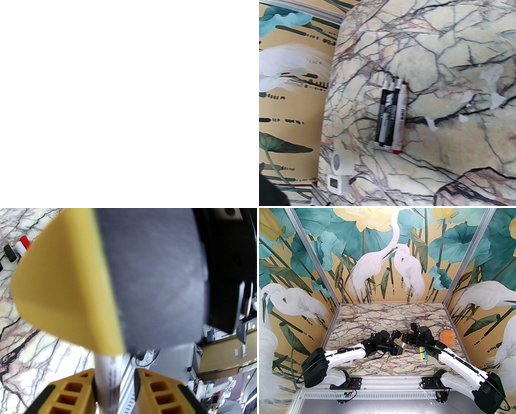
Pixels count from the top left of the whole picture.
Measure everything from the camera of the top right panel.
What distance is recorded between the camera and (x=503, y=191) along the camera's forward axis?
0.18 m

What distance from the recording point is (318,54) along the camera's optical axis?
750mm

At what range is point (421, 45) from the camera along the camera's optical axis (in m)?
0.34

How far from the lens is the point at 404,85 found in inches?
13.54

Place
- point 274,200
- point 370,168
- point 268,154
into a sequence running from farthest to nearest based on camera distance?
point 268,154
point 370,168
point 274,200

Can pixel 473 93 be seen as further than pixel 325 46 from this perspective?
No

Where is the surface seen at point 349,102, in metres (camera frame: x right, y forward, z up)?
(-0.103, 0.522, 0.002)

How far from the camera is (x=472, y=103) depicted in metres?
0.24

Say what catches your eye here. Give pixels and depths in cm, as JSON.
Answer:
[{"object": "tape roll", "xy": [341, 162], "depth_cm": 43.2}]

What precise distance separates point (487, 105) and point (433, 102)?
9.4cm

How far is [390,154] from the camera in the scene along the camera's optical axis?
0.35 meters

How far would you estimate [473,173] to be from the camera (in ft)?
0.71

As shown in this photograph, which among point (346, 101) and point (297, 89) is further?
point (297, 89)

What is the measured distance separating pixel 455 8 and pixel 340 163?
1.352 feet

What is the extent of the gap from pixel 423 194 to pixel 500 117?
166mm

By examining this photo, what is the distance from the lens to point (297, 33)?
69.4 cm

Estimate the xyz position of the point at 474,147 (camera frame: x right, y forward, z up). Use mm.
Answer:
(114, 226, -55)

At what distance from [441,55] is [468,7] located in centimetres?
9.8
